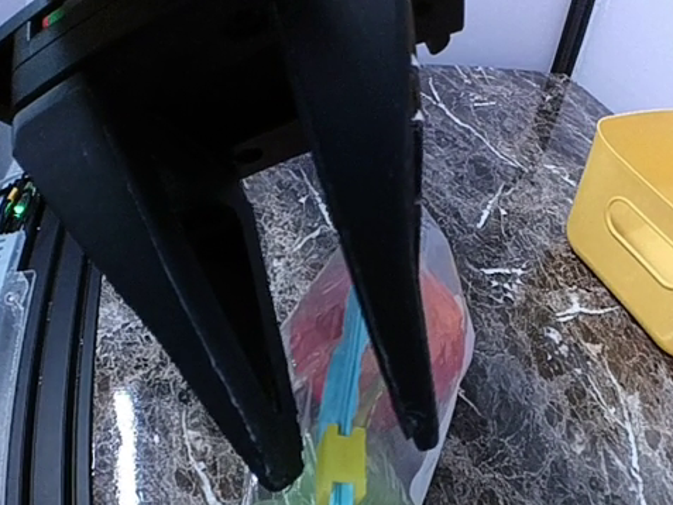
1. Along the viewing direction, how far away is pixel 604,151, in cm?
32.9 cm
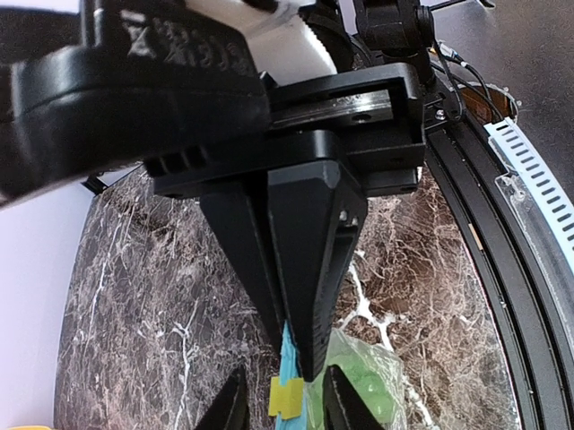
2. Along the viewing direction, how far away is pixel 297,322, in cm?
9.6 cm
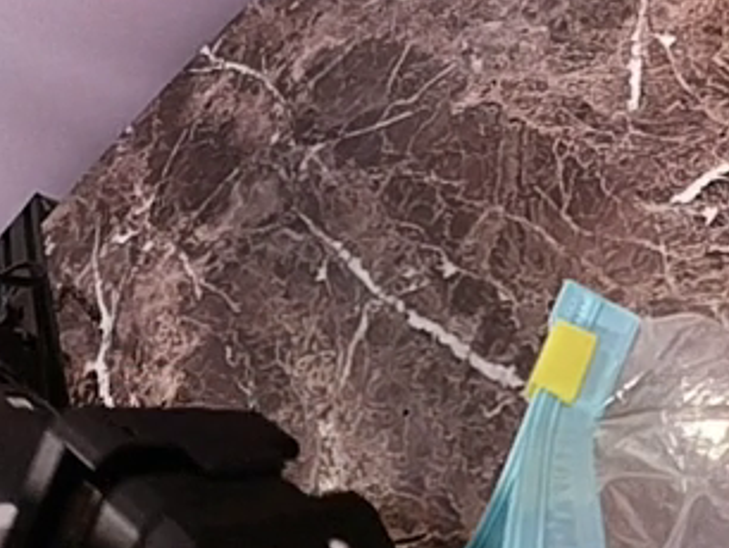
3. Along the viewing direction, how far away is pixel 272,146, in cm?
46.9 cm
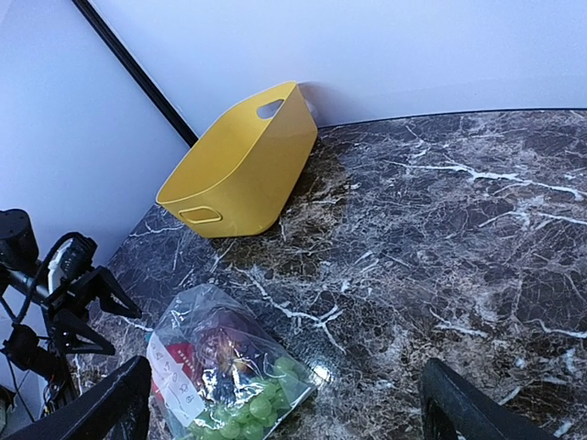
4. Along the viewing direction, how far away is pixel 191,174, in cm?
57.6 cm
